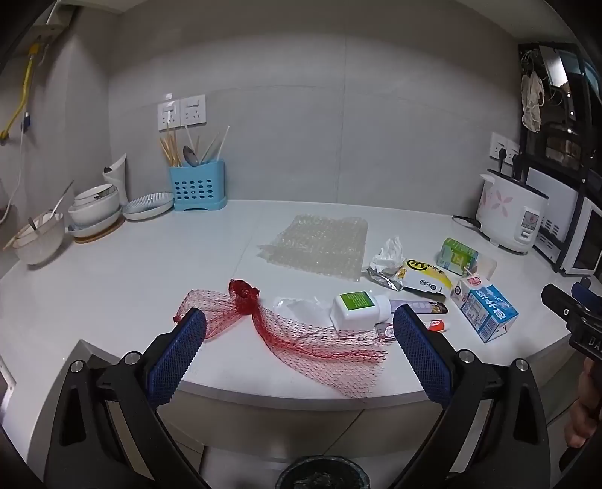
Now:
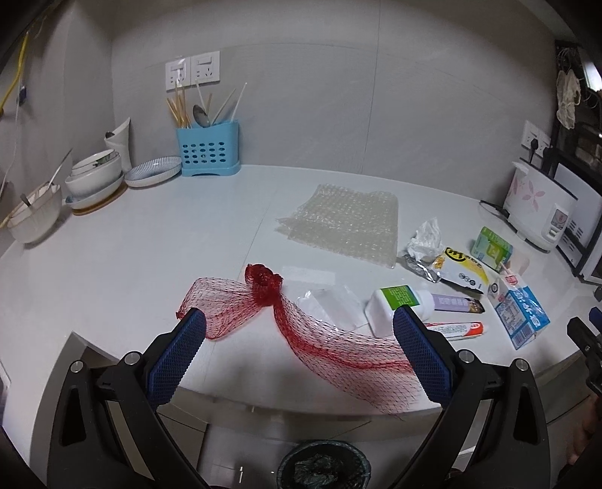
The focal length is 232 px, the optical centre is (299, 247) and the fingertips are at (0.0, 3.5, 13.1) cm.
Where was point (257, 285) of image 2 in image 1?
[239, 297]
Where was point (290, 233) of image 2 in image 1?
[269, 257]
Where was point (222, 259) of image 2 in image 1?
[210, 278]
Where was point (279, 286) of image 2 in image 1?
[257, 297]
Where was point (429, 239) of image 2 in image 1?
[391, 254]
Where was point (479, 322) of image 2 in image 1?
[440, 320]
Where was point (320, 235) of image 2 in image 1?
[295, 258]
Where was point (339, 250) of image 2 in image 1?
[311, 269]
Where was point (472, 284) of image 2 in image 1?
[433, 288]
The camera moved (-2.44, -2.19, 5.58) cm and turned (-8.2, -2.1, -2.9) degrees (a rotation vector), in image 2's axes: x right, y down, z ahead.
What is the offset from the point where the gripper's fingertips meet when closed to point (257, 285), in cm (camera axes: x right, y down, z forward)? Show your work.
Match in image 1: (239, 297)
Lens distortion: small
Corrected for the turn = (239, 297) rotated by (8.2, 2.1, 2.9) degrees = (248, 260)
Shift in y = 260 - 285 = -25 px
Pixels from centre = 260 - 247 = 13 px
Depth = (focal length * move down - pixels from centre * move ahead) / shift = (232 * (-2.19) - 13 * 5.58) / (-25) = (-508.08 - 72.54) / (-25) = -580.62 / (-25) = 23.2 cm
Right of the camera = (x - centre x) * depth / focal length = (257 - 299) * 23.2 / 232 = -4.2 cm
Down from the camera = (y - centre y) * depth / focal length = (285 - 247) * 23.2 / 232 = 3.8 cm
From the fingertips = (right, down, depth) - fingertips = (-4.2, 3.8, 23.2) - (0.0, 3.5, 13.1) = (-4.2, 0.3, 10.1) cm
Between the fingers? no
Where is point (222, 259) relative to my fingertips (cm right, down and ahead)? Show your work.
Match in image 1: (210, 278)
Lens distortion: too large to triangulate
Depth by eye: about 30.0 cm
Right of the camera: about -10.4 cm
Down from the camera: about 1.6 cm
From the fingertips = (right, down, depth) - fingertips = (-10.4, 1.6, 30.0) - (0.0, 3.5, 13.1) = (-10.4, -1.9, 16.9) cm
Between the fingers? no
